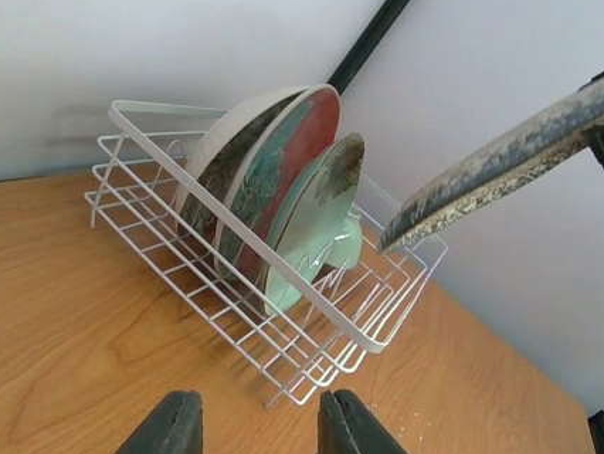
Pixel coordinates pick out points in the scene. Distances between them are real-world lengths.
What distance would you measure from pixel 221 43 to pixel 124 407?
438mm

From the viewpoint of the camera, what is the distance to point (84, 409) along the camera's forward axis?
1.149 ft

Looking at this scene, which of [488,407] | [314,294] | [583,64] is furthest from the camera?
[583,64]

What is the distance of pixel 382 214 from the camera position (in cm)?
108.5

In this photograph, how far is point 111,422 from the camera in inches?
14.01

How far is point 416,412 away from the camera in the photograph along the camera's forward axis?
614 millimetres

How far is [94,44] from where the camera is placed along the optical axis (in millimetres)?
473

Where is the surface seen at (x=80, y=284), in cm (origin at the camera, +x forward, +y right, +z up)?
(43.6, -18.0, -4.7)

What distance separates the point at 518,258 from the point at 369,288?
0.353 m

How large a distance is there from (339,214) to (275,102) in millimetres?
165

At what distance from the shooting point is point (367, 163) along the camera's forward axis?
3.552 ft

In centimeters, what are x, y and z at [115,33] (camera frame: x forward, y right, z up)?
(48.7, -16.9, 17.5)

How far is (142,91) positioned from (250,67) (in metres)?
0.203

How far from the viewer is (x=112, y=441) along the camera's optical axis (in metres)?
0.345

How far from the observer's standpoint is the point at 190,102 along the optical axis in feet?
2.245

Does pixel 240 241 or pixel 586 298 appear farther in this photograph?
pixel 586 298

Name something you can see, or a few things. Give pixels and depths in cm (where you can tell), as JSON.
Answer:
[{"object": "pale teal plate", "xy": [312, 222], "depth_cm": 52.4}, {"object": "rack", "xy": [227, 292]}, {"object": "red-rimmed petal-patterned plate", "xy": [277, 186]}]

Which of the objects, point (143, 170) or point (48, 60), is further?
point (143, 170)
